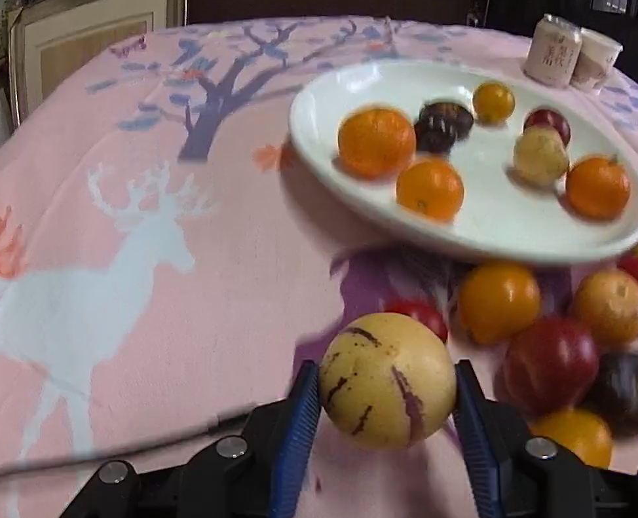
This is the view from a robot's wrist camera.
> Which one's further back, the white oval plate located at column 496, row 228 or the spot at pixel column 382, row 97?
spot at pixel column 382, row 97
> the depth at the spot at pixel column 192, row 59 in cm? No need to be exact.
42
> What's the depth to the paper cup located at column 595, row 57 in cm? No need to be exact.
40
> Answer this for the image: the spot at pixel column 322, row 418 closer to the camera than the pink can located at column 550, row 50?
Yes.
